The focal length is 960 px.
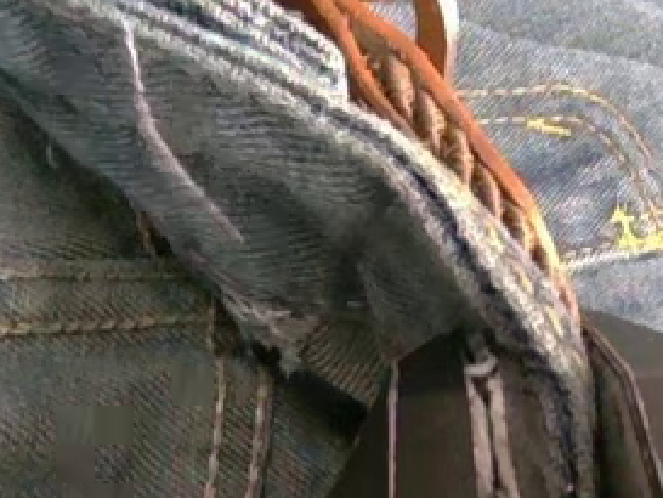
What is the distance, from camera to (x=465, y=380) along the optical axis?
0.237 ft

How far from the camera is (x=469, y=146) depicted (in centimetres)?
8.9

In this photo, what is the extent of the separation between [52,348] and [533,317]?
5.0cm

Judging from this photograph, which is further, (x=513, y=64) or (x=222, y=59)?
(x=513, y=64)

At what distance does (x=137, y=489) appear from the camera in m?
0.092

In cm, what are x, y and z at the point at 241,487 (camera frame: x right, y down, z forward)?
(-0.9, 2.4, 9.4)

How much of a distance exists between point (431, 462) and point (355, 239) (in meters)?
0.026

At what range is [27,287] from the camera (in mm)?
101

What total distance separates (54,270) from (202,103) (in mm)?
30

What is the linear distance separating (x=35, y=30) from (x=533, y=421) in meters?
0.053

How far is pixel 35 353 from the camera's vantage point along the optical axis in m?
0.097

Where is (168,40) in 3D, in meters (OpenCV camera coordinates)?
(-0.013, -0.017, 0.082)

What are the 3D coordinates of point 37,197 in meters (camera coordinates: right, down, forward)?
(-0.031, -0.005, 0.107)

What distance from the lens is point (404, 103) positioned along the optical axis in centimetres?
9.1

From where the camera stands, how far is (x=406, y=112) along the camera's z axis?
90 millimetres

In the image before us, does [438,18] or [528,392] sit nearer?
[528,392]

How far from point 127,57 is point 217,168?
0.012 m

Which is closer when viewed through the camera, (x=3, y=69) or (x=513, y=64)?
(x=3, y=69)

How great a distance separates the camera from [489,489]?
65mm

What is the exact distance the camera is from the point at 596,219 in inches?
4.91
